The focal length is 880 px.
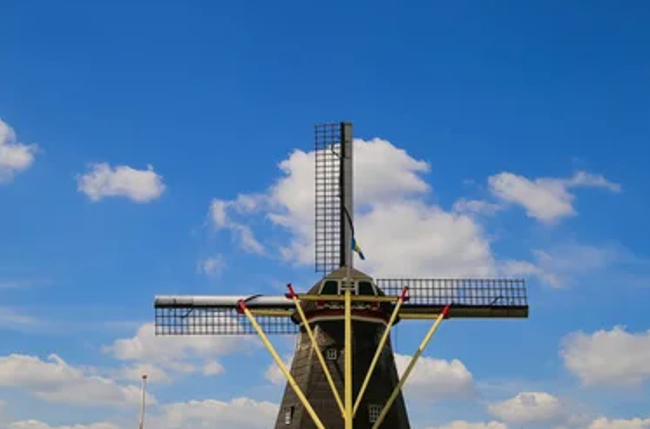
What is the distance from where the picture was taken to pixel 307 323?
3548cm

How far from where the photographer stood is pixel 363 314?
3539 centimetres

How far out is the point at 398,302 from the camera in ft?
117

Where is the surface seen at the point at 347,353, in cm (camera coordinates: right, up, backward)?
(86, -525, -3336)

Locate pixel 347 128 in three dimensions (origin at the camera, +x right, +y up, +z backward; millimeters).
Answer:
(1081, 4069, -41962)

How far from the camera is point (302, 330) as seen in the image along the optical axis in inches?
1450

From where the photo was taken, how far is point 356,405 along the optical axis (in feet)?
109

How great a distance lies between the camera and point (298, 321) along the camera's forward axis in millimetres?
37105

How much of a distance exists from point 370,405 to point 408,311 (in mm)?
4559

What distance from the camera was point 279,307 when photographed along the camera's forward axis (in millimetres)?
37177

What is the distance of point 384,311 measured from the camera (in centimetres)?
3591

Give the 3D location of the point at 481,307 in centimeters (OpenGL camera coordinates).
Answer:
(673, -402, -3786)

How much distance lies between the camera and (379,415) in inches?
1341

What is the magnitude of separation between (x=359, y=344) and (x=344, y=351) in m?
0.69

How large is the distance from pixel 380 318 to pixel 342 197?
23.5ft

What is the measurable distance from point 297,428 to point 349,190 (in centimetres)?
1167

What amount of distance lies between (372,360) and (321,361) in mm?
2083

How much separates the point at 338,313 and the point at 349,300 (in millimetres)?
949
